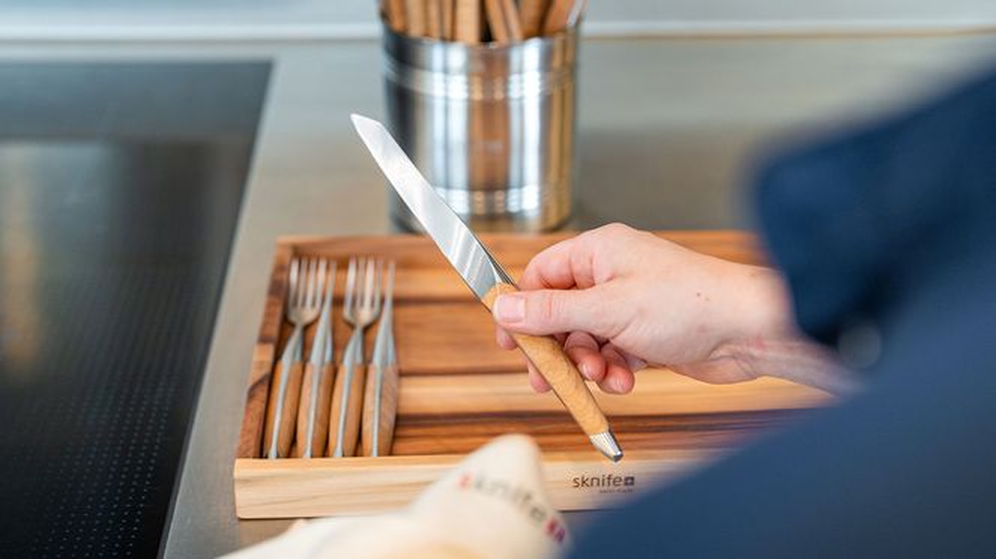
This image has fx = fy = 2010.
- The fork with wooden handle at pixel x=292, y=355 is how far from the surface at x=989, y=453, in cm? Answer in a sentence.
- Going straight from the surface at x=989, y=453 to the fork with wooden handle at pixel x=292, y=355 covers 61 cm.
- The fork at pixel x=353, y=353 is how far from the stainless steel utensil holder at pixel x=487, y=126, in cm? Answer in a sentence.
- Going straight from the stainless steel utensil holder at pixel x=487, y=126 to the fork at pixel x=353, y=353 covers 22 cm.
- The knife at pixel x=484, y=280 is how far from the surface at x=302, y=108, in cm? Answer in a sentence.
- Going straight from the surface at x=302, y=108 to the knife at pixel x=484, y=280 covers 58 cm.
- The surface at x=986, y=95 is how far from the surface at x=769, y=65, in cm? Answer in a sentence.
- Going straight from the surface at x=769, y=65 to the surface at x=986, y=95 covers 101 cm.
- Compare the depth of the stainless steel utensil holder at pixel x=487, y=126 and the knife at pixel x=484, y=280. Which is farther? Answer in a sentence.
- Comparing the stainless steel utensil holder at pixel x=487, y=126 with the knife at pixel x=484, y=280, the object at greater depth is the stainless steel utensil holder.
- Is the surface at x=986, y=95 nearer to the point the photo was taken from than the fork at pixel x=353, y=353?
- Yes.
